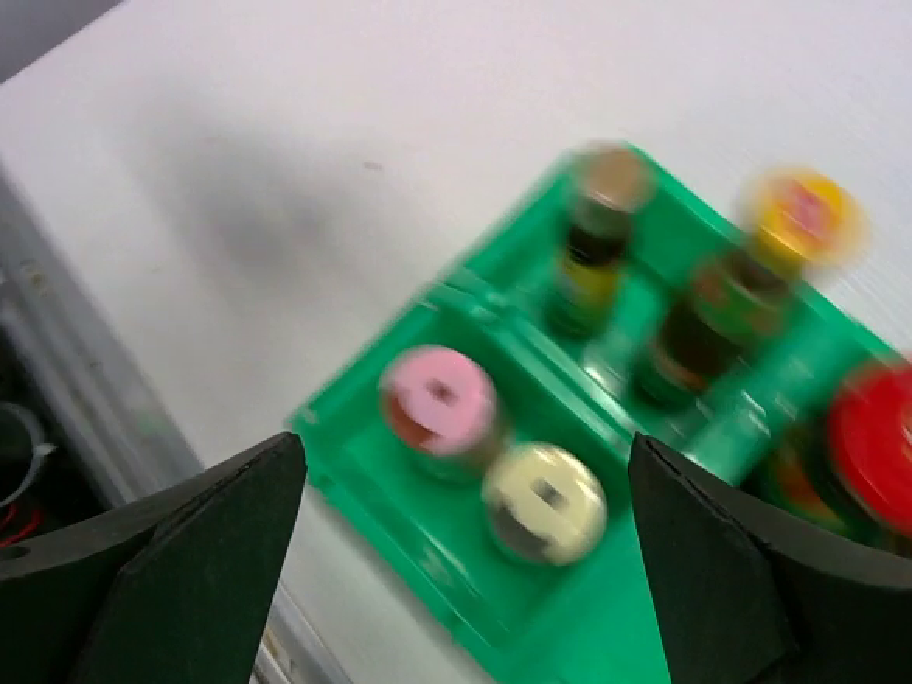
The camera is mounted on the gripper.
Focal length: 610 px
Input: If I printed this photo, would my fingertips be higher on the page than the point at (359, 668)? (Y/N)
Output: Y.
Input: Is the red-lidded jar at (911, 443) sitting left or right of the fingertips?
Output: Right.
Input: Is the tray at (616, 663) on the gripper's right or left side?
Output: Right.
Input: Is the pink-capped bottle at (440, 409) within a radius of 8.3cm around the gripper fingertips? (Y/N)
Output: N.
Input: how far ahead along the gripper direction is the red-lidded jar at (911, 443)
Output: Approximately 0.040m.
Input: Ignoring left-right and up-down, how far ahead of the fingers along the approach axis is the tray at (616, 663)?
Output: Approximately 0.009m.
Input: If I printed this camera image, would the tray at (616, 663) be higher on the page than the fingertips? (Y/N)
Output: N.
